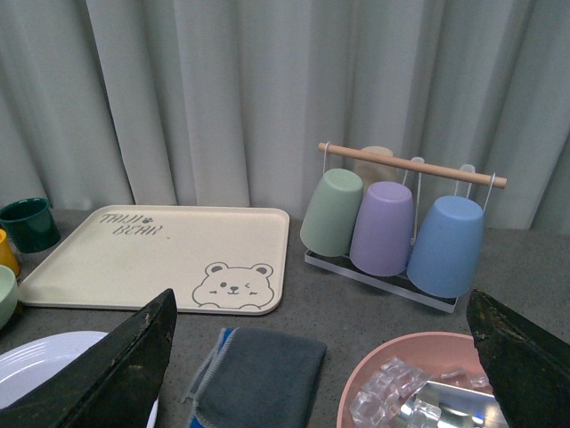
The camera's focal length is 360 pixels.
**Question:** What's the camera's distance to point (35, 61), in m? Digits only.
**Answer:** 0.563

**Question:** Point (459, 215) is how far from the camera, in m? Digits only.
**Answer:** 0.394

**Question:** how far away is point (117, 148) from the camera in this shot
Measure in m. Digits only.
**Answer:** 0.653

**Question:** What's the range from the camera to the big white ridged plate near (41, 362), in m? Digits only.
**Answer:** 0.407

